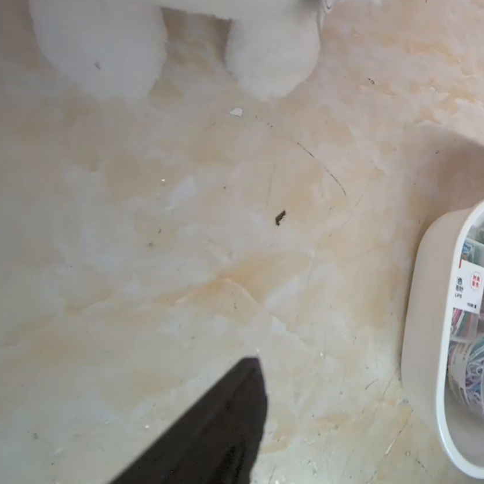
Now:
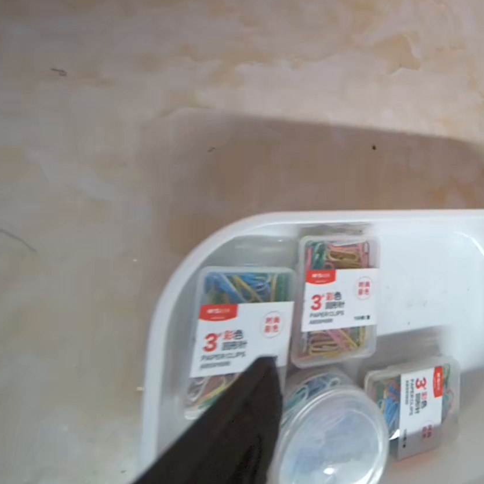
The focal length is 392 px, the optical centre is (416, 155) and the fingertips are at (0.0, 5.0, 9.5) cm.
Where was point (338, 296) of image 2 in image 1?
out of view
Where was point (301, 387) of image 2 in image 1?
out of view
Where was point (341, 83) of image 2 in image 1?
out of view
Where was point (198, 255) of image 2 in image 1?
[477, 211]
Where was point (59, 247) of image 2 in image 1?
[357, 195]
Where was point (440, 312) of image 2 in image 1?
out of view
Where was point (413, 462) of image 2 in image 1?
out of view
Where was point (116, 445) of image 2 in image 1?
[366, 346]
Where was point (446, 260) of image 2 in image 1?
out of view
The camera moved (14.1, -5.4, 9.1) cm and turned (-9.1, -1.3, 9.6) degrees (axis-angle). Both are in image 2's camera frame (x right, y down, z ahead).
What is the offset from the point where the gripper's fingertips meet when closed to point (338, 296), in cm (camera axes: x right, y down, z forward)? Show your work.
Match in image 1: out of view, so can't triangulate
Estimated depth ≈ 23.2 cm
Right of the camera ≈ -4.6 cm
Down from the camera ≈ 7.8 cm
From the fingertips = (right, down, depth) - fingertips = (-4.6, 7.8, 23.2) - (0.0, 5.0, 9.5) = (-4.6, 2.8, 13.7) cm
Would closing now pinch that exact spot? no
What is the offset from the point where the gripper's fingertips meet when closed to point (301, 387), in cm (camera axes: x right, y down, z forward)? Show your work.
Match in image 1: out of view, so can't triangulate
Estimated depth ≈ 21.9 cm
Right of the camera ≈ -6.4 cm
Down from the camera ≈ 12.2 cm
From the fingertips = (right, down, depth) - fingertips = (-6.4, 12.2, 21.9) - (0.0, 5.0, 9.5) = (-6.4, 7.2, 12.4) cm
Would closing now pinch that exact spot? no
